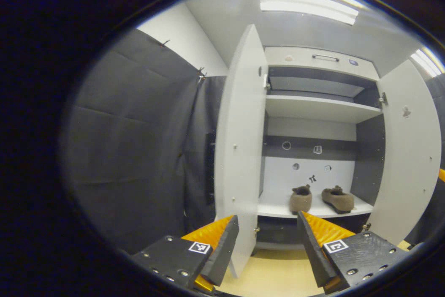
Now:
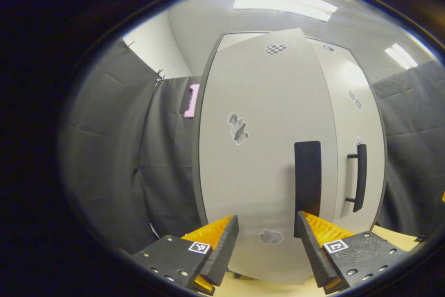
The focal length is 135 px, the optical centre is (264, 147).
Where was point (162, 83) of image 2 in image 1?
[205, 80]
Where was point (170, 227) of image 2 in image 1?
[202, 209]
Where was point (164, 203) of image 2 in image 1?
[202, 185]
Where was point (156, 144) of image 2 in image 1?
[201, 134]
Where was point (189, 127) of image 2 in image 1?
hidden
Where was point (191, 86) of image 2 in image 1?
hidden
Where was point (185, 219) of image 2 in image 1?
hidden
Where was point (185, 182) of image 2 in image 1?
hidden
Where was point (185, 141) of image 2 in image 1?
hidden
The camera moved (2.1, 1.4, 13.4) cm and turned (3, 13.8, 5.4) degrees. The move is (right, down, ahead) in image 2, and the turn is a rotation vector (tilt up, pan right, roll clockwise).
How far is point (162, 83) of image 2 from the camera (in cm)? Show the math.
Same point in image 1: (205, 80)
Lens distortion: too large to triangulate
Depth ≈ 84.4 cm
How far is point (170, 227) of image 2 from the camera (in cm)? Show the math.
Same point in image 1: (202, 209)
Lens distortion: too large to triangulate
Depth ≈ 62.8 cm
